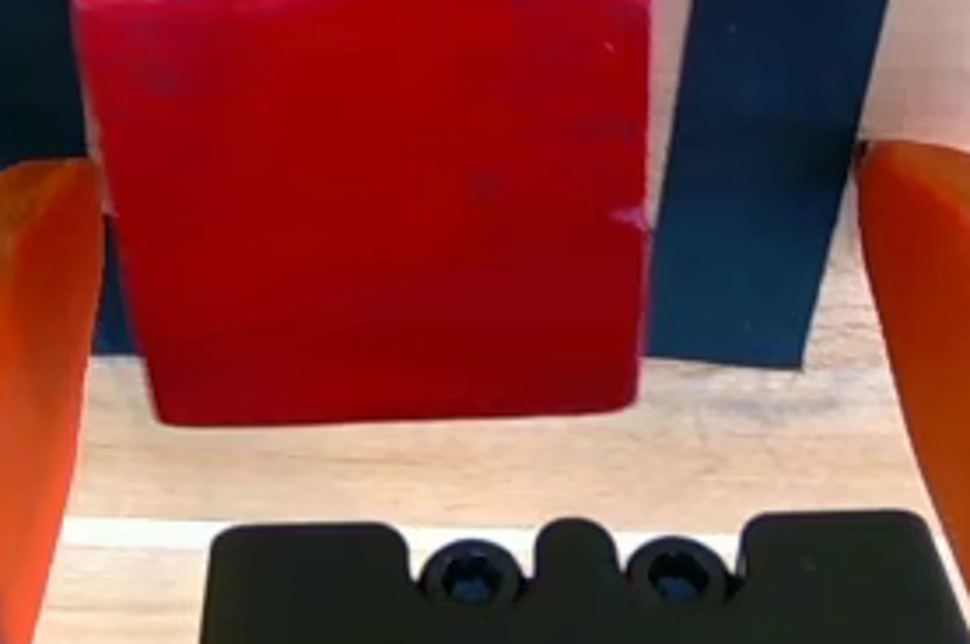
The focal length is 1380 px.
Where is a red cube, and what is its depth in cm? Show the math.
Pixel: (365, 26)
Edges: (101, 131), (647, 102)
Apparent size = √((647 - 101)² + (131 - 102)²) = 547 px
Real size ≈ 3.9 cm
Depth = focal length · real size / apparent size = 1380 · 3.9 / 547 = 9.8 cm
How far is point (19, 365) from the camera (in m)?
0.111
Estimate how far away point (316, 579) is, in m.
0.078
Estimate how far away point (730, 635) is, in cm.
7.3
